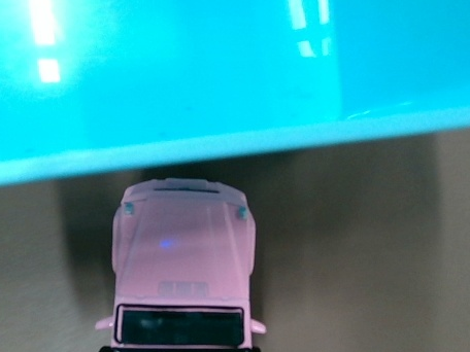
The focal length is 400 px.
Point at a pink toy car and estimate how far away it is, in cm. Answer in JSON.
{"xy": [183, 232], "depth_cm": 14.3}
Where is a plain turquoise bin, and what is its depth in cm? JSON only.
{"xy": [14, 78], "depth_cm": 16.6}
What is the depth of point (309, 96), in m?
0.18
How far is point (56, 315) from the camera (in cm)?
17.5
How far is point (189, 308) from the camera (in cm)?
13.7
